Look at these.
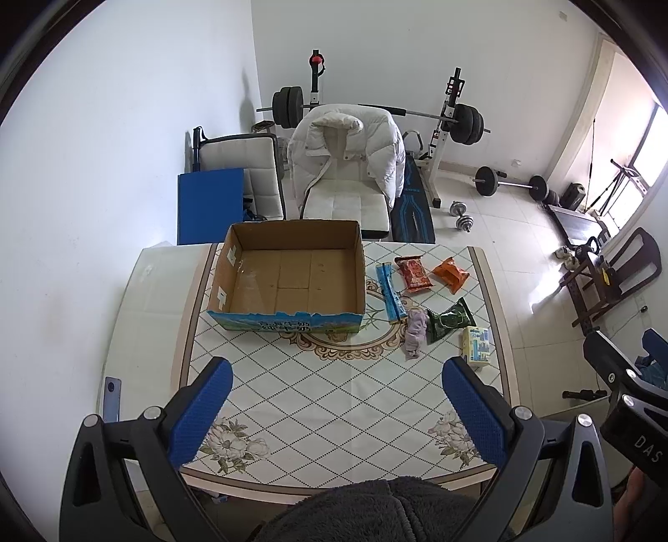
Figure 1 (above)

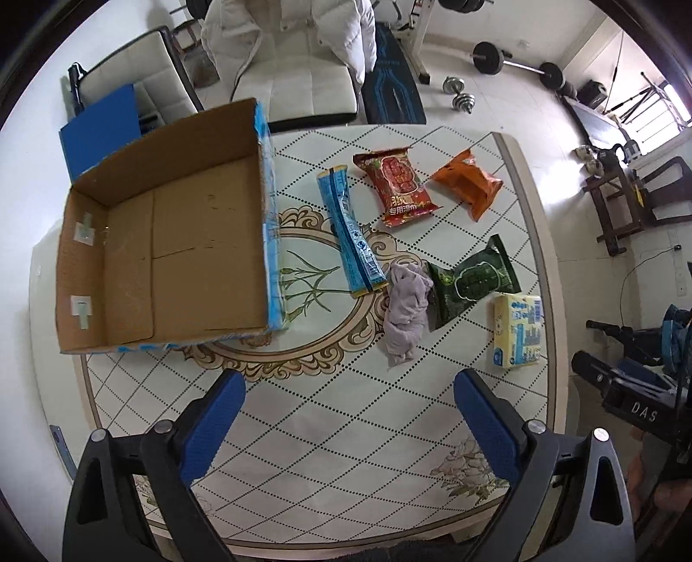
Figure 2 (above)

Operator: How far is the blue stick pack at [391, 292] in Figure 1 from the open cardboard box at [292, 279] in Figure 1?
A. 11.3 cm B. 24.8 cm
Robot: B
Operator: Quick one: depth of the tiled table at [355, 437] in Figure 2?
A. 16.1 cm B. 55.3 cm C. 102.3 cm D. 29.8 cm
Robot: D
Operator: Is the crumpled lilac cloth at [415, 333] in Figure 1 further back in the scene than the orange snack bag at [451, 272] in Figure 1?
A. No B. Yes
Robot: A
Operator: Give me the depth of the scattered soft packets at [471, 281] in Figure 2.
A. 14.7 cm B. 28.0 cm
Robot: B
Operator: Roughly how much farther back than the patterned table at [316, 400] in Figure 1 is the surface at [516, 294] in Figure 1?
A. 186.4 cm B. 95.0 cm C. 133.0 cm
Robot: B
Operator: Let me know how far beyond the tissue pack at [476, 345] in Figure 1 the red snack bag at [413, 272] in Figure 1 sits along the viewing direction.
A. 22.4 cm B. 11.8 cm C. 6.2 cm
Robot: B
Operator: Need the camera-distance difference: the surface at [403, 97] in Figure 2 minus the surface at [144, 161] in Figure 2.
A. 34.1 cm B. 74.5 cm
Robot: B
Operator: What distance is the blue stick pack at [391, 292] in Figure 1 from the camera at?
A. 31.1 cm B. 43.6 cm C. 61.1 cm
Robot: C
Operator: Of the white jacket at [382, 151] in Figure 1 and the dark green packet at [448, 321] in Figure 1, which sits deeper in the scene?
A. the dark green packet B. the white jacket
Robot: B
